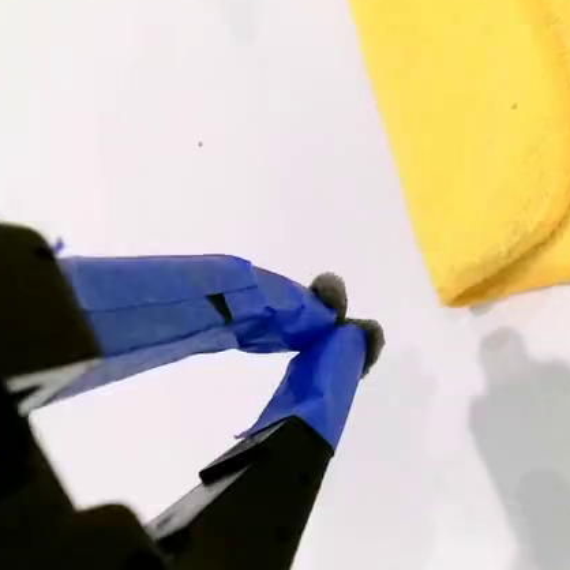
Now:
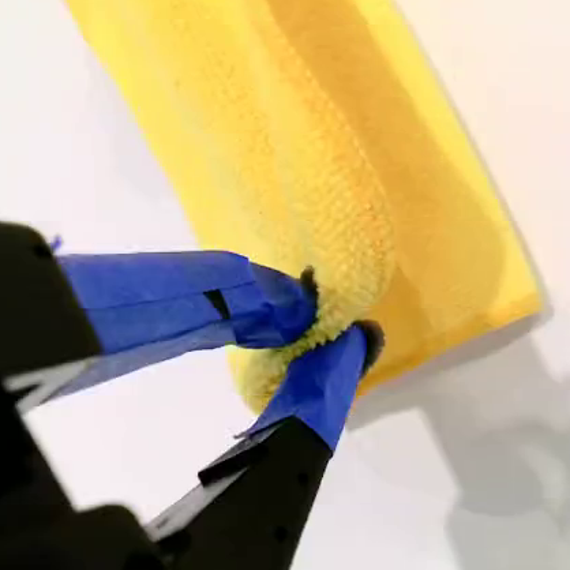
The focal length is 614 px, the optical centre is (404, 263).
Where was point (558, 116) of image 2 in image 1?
out of view
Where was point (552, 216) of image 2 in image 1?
out of view
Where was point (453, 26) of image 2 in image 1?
out of view
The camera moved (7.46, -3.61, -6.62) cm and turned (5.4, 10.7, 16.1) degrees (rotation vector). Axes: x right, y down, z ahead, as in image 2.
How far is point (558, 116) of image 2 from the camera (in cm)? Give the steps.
Same point in image 1: out of view, so can't triangulate
Depth ≈ 17.2 cm
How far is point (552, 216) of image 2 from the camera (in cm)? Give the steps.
Same point in image 1: out of view, so can't triangulate
Depth ≈ 17.8 cm
